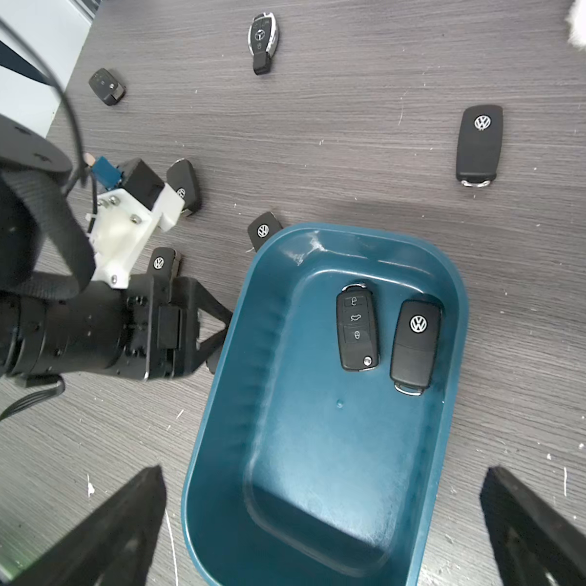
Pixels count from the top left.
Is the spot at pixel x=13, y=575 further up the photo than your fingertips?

no

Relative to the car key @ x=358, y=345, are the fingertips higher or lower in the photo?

lower

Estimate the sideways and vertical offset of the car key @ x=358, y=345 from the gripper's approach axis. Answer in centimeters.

1.9 cm right, 6.5 cm down

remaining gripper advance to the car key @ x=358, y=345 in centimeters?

15.9 cm

